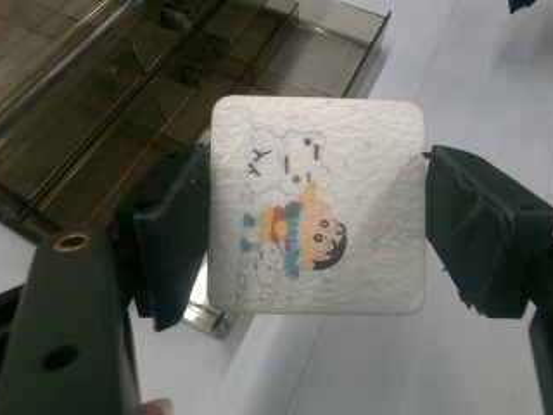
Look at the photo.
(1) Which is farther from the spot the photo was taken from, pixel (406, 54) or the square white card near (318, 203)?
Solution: Pixel (406, 54)
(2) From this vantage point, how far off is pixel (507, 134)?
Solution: ~238 mm
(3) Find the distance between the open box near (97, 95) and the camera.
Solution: ~150 mm
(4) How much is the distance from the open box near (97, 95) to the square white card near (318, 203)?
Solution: ~106 mm
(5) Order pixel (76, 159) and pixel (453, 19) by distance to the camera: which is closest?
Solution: Pixel (76, 159)
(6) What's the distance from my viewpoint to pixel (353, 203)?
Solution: ~95 mm
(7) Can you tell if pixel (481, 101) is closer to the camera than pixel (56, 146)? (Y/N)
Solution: N
